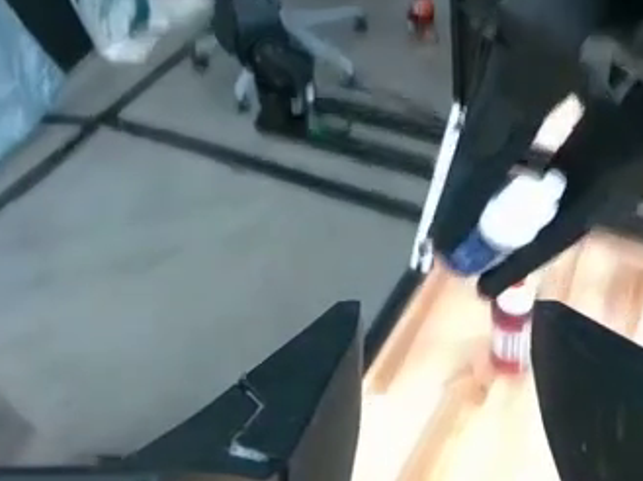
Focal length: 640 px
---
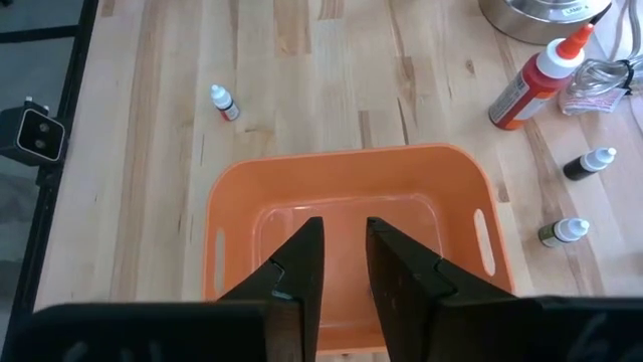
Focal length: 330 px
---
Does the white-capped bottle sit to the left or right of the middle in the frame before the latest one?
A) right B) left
A) right
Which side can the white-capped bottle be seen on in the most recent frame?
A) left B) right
A) left
